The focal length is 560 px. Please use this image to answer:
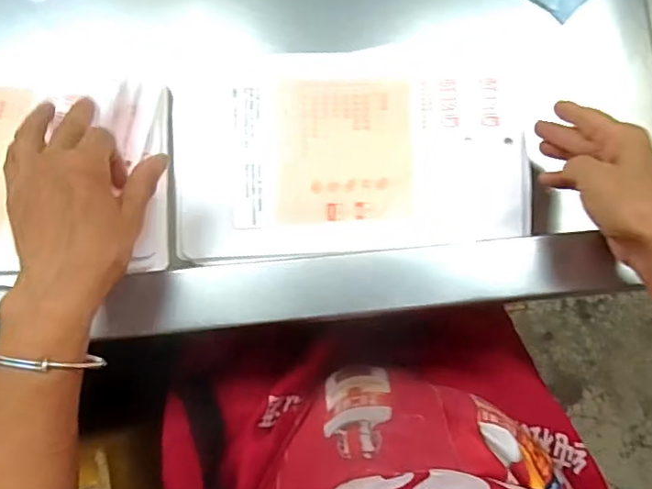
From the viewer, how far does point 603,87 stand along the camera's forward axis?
1.664ft

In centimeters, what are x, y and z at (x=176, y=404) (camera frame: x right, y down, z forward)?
(-13.5, 14.6, 51.7)

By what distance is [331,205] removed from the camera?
18.09 inches

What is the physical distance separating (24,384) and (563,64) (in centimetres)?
51.7

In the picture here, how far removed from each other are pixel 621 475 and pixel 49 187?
43.25 inches

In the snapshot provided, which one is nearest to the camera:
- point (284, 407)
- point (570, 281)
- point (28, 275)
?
point (28, 275)

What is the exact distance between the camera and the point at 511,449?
41.2 centimetres

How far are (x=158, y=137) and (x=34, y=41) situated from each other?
165mm

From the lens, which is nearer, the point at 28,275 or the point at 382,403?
the point at 28,275

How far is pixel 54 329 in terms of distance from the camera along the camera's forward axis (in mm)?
321

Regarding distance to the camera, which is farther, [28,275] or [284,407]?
[284,407]

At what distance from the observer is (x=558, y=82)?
531mm

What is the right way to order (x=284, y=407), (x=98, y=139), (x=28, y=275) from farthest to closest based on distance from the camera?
(x=284, y=407) → (x=98, y=139) → (x=28, y=275)

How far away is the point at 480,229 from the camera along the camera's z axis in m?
0.457

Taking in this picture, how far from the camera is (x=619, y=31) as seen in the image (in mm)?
497

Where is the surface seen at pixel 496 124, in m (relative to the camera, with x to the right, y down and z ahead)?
(0.140, -0.098, 0.449)

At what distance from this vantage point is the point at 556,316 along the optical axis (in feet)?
3.474

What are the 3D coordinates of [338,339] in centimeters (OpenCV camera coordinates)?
(1.4, 9.6, 55.7)

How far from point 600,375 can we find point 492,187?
75.9 cm

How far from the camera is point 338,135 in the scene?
462mm

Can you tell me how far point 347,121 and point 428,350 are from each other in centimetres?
23.7

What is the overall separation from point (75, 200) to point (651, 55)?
0.475m

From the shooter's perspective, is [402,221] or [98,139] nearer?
[98,139]
